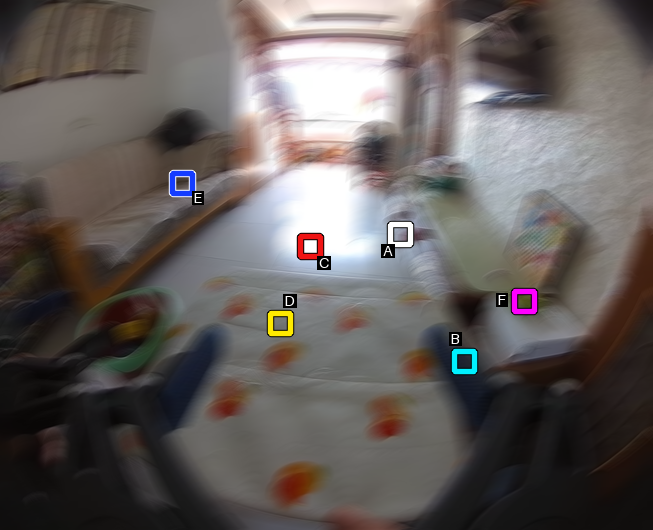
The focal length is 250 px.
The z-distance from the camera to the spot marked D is 48.5 centimetres.
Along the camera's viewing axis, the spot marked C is 172.0 centimetres out.
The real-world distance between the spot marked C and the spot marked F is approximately 136.8 centimetres.
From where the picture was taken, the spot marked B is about 8.0 centimetres away.
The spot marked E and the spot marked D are 186.4 centimetres apart.
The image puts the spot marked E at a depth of 179.4 centimetres.
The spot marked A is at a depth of 192.7 centimetres.
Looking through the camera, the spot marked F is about 54.9 centimetres away.
